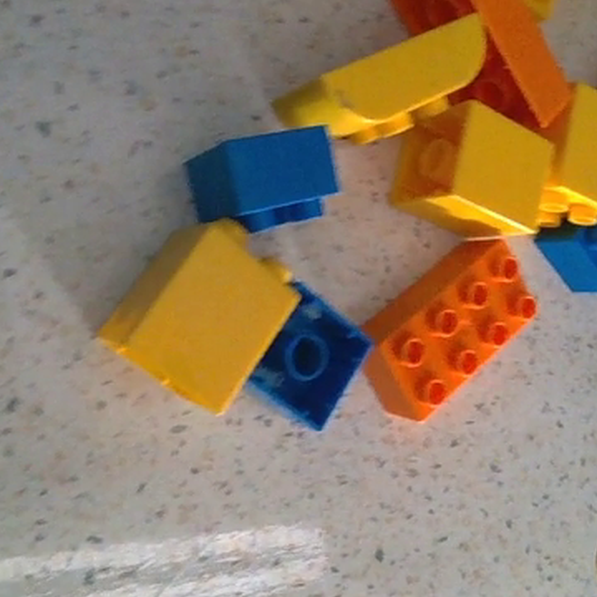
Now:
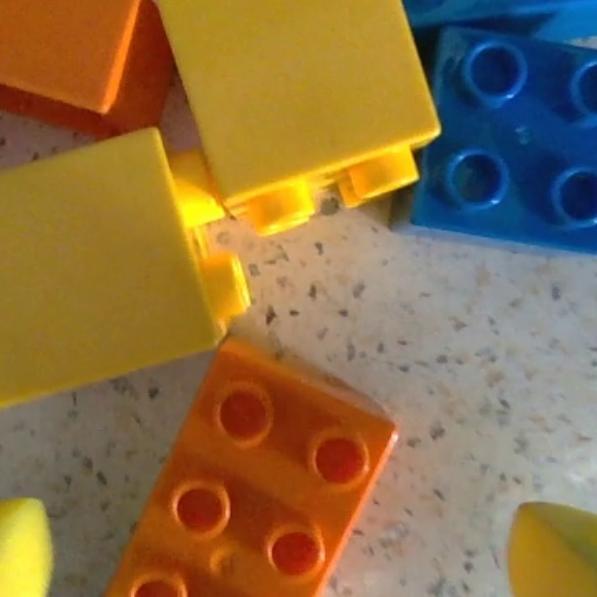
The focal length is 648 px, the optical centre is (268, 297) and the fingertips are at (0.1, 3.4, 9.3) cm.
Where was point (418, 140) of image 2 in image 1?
out of view
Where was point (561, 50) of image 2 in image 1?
out of view
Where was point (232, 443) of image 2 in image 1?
[501, 278]
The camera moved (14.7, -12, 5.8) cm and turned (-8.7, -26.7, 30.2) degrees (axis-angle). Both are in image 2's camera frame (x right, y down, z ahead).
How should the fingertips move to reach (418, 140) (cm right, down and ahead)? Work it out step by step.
Same point in image 1: out of view, so can't triangulate
Depth ≈ 8.8 cm
Right of the camera = (x − centre x) × depth ÷ focal length = (418 − 268) × 8.8 ÷ 648 = 2.0 cm
Down from the camera = (y − centre y) × depth ÷ focal length = (140 − 297) × 8.8 ÷ 648 = -2.1 cm
Offset = (right, down, depth) − fingertips = (2.0, -2.1, 8.8) − (0.1, 3.4, 9.3) = (1.9, -5.5, -0.5) cm
Is that point where the fingertips would close? no
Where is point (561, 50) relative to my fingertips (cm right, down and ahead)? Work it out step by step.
Same point in image 1: out of view, so can't triangulate
Depth ≈ 9.8 cm
Right of the camera = (x − centre x) × depth ÷ focal length = (561 − 268) × 9.8 ÷ 648 = 4.4 cm
Down from the camera = (y − centre y) × depth ÷ focal length = (50 − 297) × 9.8 ÷ 648 = -3.7 cm
Offset = (right, down, depth) − fingertips = (4.4, -3.7, 9.8) − (0.1, 3.4, 9.3) = (4.3, -7.1, 0.5) cm
Is that point where the fingertips would close? no
